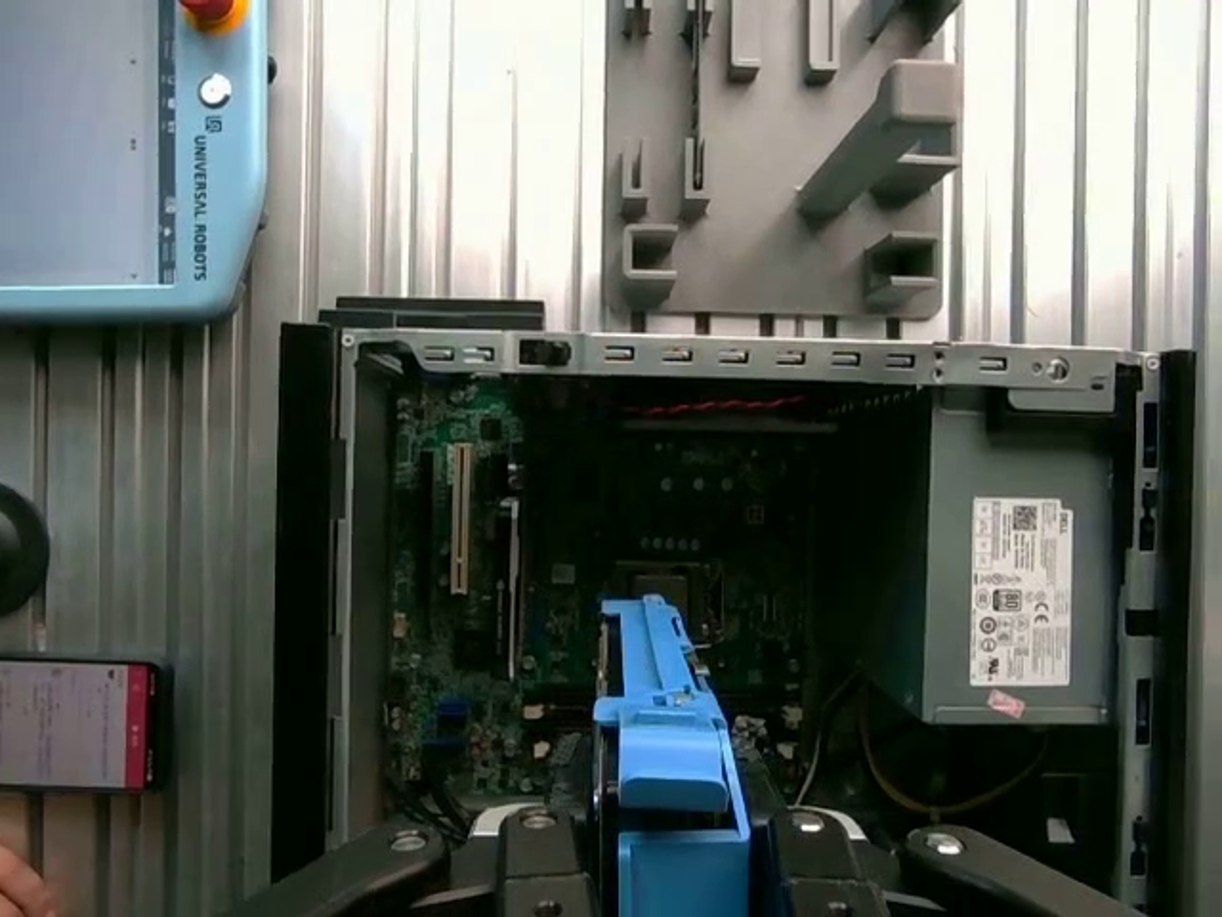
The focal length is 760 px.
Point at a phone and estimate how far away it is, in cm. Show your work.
Pixel: (83, 721)
Edge pixels: (82, 789), (86, 659)
Span in pixels = sqrt((86 - 82)^2 + (789 - 659)^2) = 130 px
Physical span ≈ 7.6 cm
Depth = focal length * physical span / span in pixels = 760 * 7.6 / 130 = 44.4 cm
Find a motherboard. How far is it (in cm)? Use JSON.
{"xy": [545, 505], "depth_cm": 44.2}
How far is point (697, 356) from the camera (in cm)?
28.9
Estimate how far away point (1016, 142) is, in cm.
46.7
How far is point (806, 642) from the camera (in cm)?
45.0
